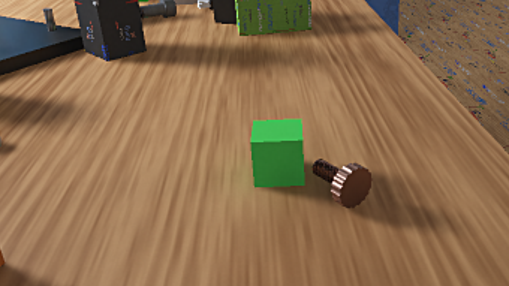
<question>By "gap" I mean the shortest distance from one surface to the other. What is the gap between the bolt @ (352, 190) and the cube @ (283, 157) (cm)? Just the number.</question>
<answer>0.5</answer>
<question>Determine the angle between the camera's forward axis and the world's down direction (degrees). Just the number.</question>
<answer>64</answer>
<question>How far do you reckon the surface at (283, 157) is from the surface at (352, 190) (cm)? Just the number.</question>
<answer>4.6</answer>
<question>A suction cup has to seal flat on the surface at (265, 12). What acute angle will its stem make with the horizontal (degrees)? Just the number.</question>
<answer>0</answer>
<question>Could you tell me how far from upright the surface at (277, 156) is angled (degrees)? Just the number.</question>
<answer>0</answer>
